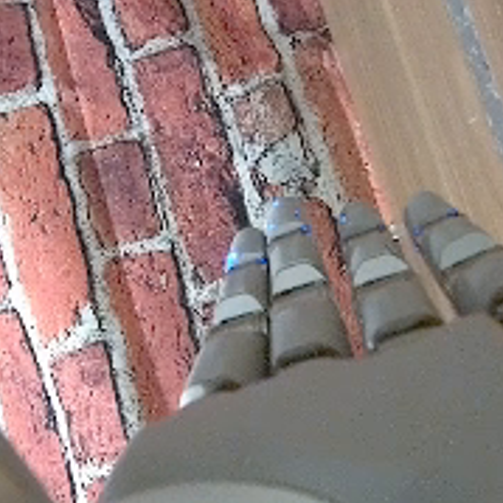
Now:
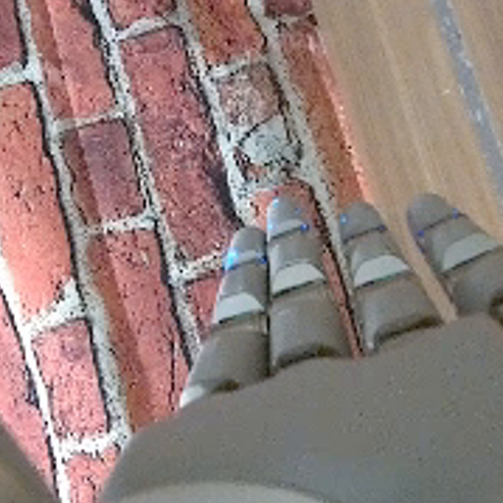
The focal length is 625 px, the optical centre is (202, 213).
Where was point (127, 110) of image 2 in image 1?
[142, 131]
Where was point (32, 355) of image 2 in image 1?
[50, 380]
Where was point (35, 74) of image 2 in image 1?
[49, 96]
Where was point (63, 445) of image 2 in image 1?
[83, 470]
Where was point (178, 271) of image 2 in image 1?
[196, 293]
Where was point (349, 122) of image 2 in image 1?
[366, 138]
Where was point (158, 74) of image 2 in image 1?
[173, 94]
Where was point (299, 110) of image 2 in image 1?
[314, 127]
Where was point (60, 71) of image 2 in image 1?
[74, 93]
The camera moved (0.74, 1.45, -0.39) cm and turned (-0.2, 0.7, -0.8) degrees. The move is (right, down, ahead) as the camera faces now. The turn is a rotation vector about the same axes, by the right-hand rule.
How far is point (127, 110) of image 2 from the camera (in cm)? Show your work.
Match in image 1: (142, 131)
Lens distortion: small, but non-square pixels can throw off triangulation
Depth: about 53.6 cm
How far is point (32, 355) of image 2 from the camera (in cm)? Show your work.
Match in image 1: (50, 380)
Lens distortion: small, but non-square pixels can throw off triangulation
Depth: about 49.5 cm
